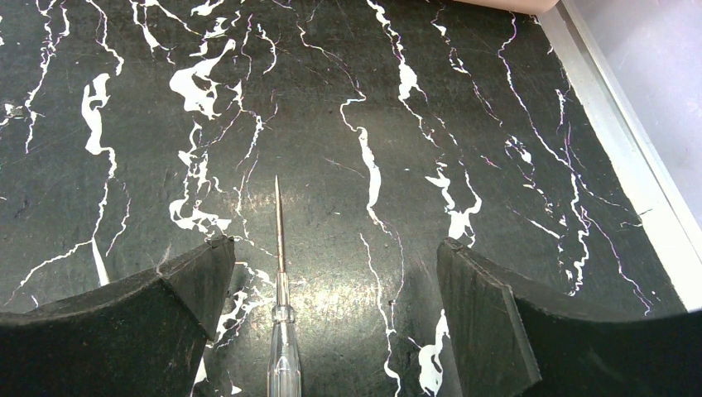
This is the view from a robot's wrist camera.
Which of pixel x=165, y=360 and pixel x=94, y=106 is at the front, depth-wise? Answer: pixel x=165, y=360
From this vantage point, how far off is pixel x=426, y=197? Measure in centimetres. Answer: 19
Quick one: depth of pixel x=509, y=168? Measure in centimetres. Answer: 21
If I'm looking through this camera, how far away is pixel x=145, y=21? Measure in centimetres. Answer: 22
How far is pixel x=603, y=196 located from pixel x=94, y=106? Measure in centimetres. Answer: 29
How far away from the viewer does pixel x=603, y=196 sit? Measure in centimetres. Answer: 21
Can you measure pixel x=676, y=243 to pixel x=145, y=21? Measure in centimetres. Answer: 35
